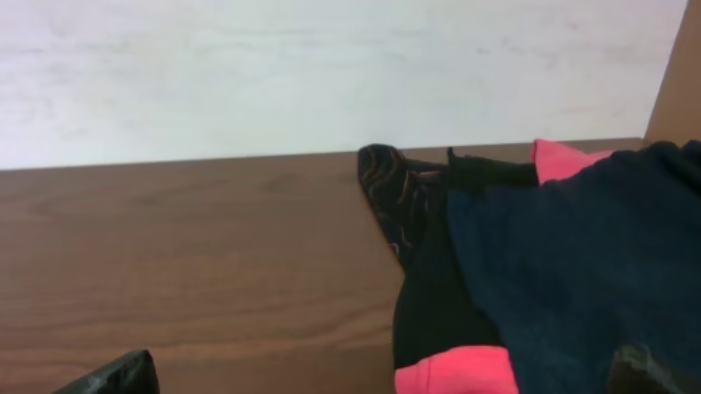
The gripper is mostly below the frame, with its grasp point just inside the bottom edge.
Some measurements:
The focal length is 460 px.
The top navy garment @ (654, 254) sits 34.5cm from the gripper's fingertips.
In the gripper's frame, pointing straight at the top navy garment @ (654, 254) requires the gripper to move down.
